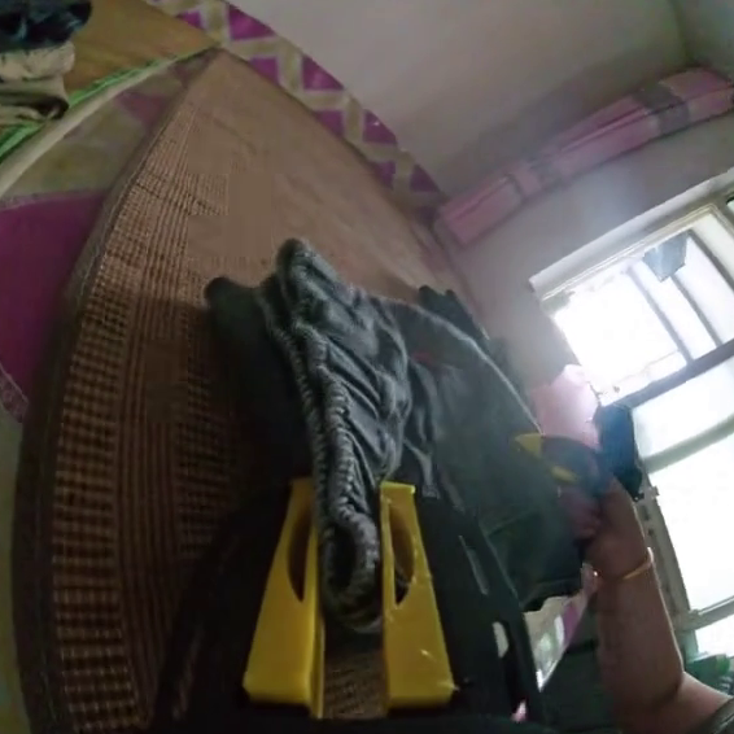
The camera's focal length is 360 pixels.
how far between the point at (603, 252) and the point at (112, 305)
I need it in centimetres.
Approx. 274.7 centimetres.
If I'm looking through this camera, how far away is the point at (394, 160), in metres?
Approx. 2.516 metres.
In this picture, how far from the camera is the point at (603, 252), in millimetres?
Approx. 2203 millimetres.
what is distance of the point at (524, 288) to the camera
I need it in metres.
Approx. 2.371 metres.
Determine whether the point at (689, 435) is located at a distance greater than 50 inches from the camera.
Yes.
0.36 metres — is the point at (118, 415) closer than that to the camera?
Yes.
